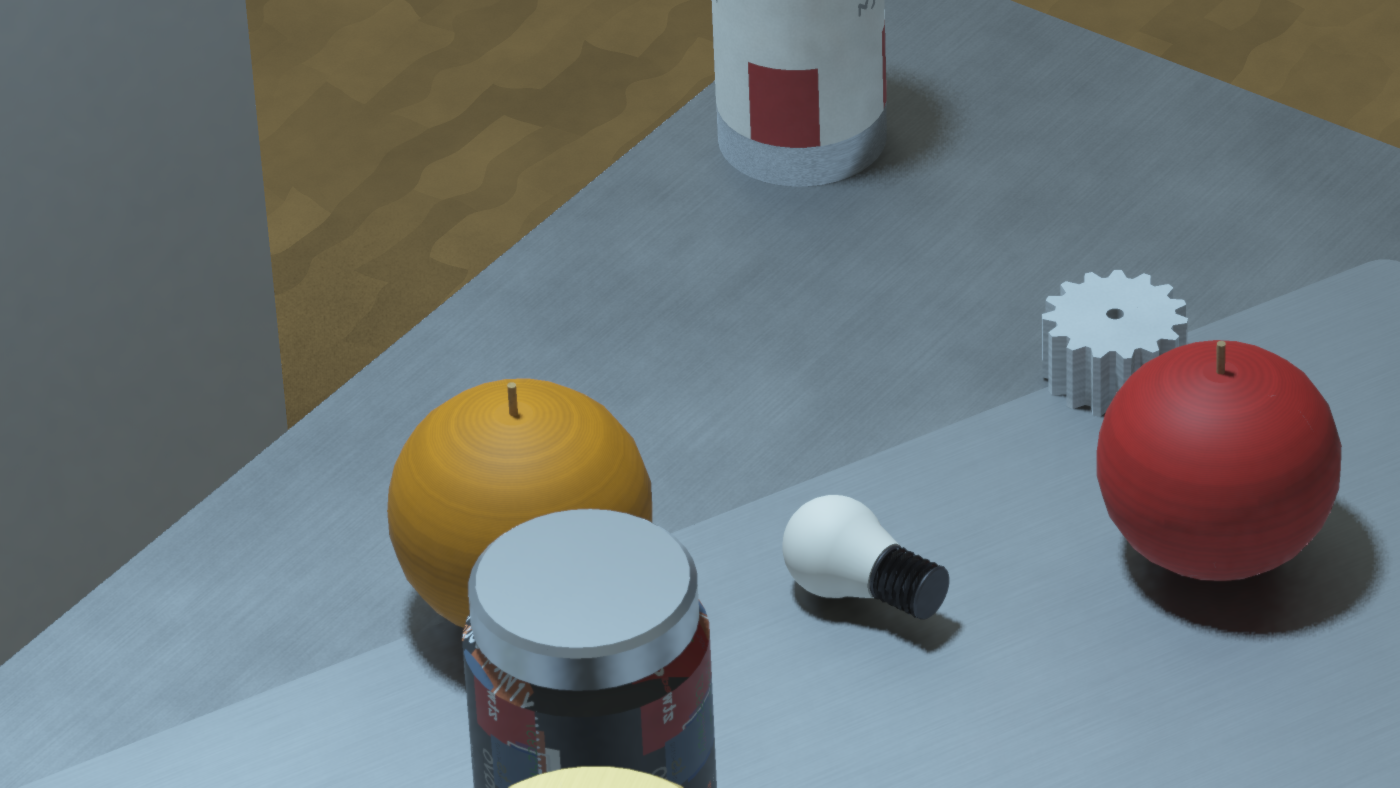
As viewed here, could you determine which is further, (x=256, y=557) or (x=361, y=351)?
(x=361, y=351)

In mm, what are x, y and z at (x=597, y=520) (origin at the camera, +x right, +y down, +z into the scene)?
(-27, 34, 1655)

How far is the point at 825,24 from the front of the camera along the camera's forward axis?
1913 millimetres

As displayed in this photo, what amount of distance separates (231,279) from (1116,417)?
64.8cm

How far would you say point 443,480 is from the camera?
174.4 centimetres

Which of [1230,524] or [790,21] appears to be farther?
[790,21]

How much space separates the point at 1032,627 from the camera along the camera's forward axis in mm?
1778

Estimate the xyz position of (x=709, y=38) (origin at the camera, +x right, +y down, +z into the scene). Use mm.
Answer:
(5, -188, 3299)

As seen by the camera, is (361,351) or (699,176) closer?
(699,176)

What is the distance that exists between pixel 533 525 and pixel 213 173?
682 mm

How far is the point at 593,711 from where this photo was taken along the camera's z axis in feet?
5.326

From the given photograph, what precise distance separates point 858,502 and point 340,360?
1.329m

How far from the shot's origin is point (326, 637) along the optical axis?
1788mm

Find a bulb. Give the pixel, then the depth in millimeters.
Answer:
[859,558], 1771 millimeters

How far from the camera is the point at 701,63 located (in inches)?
129.18

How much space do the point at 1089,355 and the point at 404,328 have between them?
129.3cm

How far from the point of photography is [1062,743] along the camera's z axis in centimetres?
173.9

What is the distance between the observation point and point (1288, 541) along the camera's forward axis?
5.787ft
